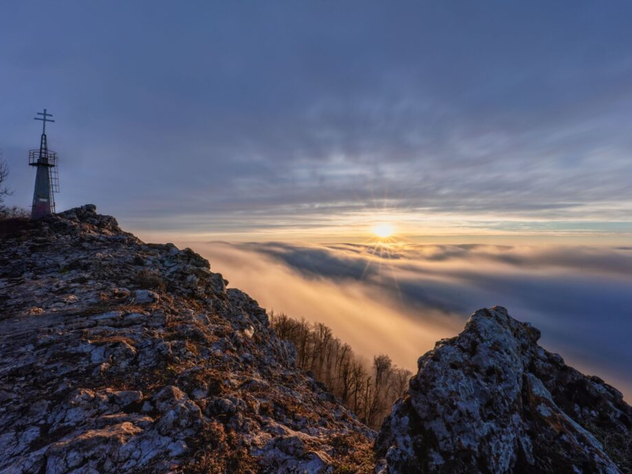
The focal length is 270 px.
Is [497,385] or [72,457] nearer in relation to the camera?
[72,457]

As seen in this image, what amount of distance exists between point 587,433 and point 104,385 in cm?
1885

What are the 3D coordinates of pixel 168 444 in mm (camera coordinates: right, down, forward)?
(-4889, 6887, 9106)

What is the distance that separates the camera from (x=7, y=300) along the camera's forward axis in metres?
16.7

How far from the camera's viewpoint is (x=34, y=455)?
8.39 meters

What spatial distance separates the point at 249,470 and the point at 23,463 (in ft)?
21.6

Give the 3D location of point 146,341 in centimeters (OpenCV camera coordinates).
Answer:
(-863, 534, 1405)

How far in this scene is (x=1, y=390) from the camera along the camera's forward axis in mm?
10599

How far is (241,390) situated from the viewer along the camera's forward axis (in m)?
13.0

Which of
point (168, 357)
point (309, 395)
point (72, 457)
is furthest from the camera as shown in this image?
point (309, 395)

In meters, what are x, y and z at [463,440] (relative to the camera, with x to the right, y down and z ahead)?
(5.17, 7.13, 9.50)

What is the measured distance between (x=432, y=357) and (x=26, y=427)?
1514 centimetres

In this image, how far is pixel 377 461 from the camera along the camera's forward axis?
405 inches

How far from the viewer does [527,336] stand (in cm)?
1407

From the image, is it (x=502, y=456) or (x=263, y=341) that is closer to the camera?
(x=502, y=456)

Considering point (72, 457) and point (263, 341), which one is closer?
point (72, 457)

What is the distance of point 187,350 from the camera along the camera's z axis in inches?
562

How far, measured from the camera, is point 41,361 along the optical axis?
12036 millimetres

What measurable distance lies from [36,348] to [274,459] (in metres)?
12.2

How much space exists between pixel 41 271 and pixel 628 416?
36.1 m

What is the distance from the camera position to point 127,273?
71.5 ft

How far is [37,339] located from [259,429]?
38.0 feet

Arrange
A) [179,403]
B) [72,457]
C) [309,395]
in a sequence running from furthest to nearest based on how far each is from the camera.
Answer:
1. [309,395]
2. [179,403]
3. [72,457]
